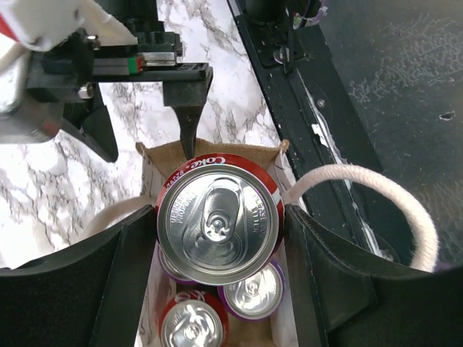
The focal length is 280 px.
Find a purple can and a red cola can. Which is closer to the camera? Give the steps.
Purple can: pixel (251, 299), depth ≈ 25.5 cm
Red cola can: pixel (221, 209), depth ≈ 12.5 cm
Compare the depths: 12.5 < 25.5
Closer: red cola can
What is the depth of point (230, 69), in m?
0.442
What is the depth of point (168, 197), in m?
0.127
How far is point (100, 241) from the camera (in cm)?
9.4
